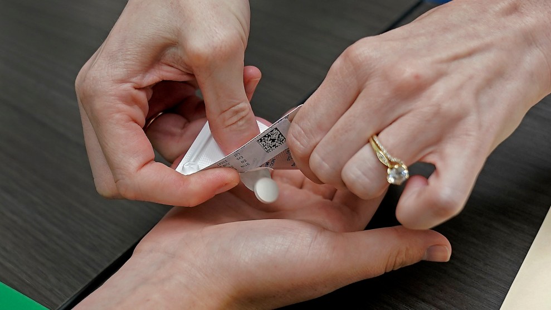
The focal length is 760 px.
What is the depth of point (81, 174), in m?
0.42
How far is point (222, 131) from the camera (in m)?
0.38
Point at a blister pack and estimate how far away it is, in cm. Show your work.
Pixel: (246, 156)
Endpoints: (180, 161), (289, 153)
Span in pixels = √((289 − 180)² + (161 − 153)²) = 109 px
Real span ≈ 5.5 cm
Distance from the camera = focal length × real span ÷ span in pixels = 760 × 5.5 ÷ 109 = 38.3 cm
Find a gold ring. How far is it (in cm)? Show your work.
Pixel: (390, 163)
Endpoints: (370, 137), (403, 182)
Span in pixels = √((403 − 370)² + (182 − 137)²) = 56 px
Real span ≈ 2.3 cm
Distance from the camera = focal length × real span ÷ span in pixels = 760 × 2.3 ÷ 56 = 31.2 cm
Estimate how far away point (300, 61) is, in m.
0.48
